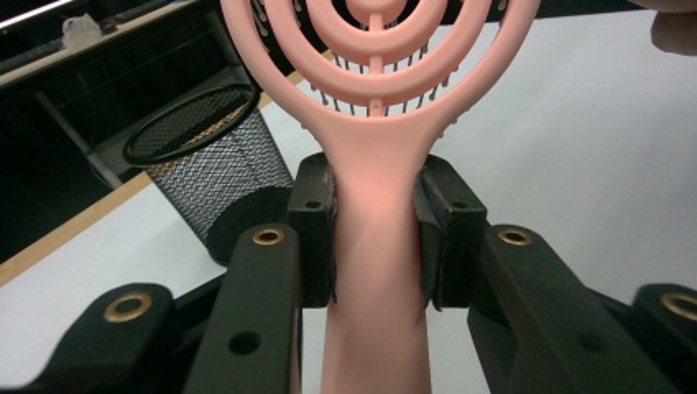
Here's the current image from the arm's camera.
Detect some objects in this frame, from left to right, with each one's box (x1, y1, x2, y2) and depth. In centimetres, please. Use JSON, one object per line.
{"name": "white plastic bag", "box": [62, 13, 102, 51], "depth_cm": 102.6}
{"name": "black mesh pen holder", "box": [123, 84, 293, 264], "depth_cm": 20.0}

